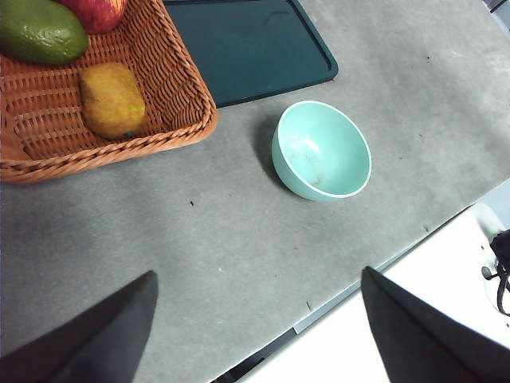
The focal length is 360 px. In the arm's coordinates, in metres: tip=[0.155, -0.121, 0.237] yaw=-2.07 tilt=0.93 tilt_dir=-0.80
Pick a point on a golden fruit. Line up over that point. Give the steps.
Golden fruit: at (112, 99)
Where the gripper would land: (165, 349)
Gap right in the image ~ -0.079 m
Gap up in the image ~ 0.196 m
Image right, in the arm's axes = (cos(yaw), sin(yaw)) = (cos(-2.07), sin(-2.07)) = (-0.479, -0.878)
Image up, in the arm's axes = (-sin(yaw), cos(yaw)) = (0.878, -0.479)
Move = gap right * image right + gap up * image up = -0.079 * (-0.479, -0.878) + 0.196 * (0.878, -0.479) = (0.210, -0.025) m
Target = tip + move = (0.155, -0.121) + (0.210, -0.025) = (0.365, -0.146) m
Distance to move = sqrt(0.210**2 + (-0.025)**2) = 0.211 m
Lined up before the move (within 0.02 m)? 0.211 >= 0.02, so no
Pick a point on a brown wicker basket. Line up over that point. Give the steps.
Brown wicker basket: at (171, 76)
Where the gripper would land: (165, 349)
Gap right in the image ~ -0.032 m
Gap up in the image ~ 0.245 m
Image right, in the arm's axes = (cos(yaw), sin(yaw)) = (cos(-2.07), sin(-2.07)) = (-0.479, -0.878)
Image up, in the arm's axes = (-sin(yaw), cos(yaw)) = (0.878, -0.479)
Move = gap right * image right + gap up * image up = -0.032 * (-0.479, -0.878) + 0.245 * (0.878, -0.479) = (0.230, -0.089) m
Target = tip + move = (0.155, -0.121) + (0.230, -0.089) = (0.385, -0.210) m
Distance to move = sqrt(0.230**2 + (-0.089)**2) = 0.247 m
Lined up before the move (within 0.02 m)? 0.247 >= 0.02, so no
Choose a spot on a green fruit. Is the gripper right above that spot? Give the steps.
Green fruit: at (40, 33)
Where the gripper would land: (165, 349)
Gap right in the image ~ -0.147 m
Gap up in the image ~ 0.238 m
Image right, in the arm's axes = (cos(yaw), sin(yaw)) = (cos(-2.07), sin(-2.07)) = (-0.479, -0.878)
Image up, in the arm's axes = (-sin(yaw), cos(yaw)) = (0.878, -0.479)
Move = gap right * image right + gap up * image up = -0.147 * (-0.479, -0.878) + 0.238 * (0.878, -0.479) = (0.279, 0.015) m
Target = tip + move = (0.155, -0.121) + (0.279, 0.015) = (0.434, -0.106) m
Distance to move = sqrt(0.279**2 + 0.015**2) = 0.279 m
Lined up (within 0.02 m)? 0.279 >= 0.02, so no
